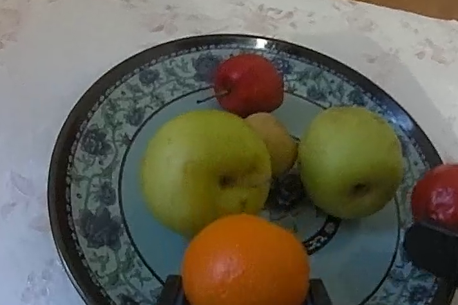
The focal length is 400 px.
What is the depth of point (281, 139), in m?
0.150
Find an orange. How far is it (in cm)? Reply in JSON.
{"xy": [246, 273], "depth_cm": 9.8}
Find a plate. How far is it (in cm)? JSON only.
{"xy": [77, 160], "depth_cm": 14.5}
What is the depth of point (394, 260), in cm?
15.8
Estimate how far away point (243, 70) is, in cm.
16.8
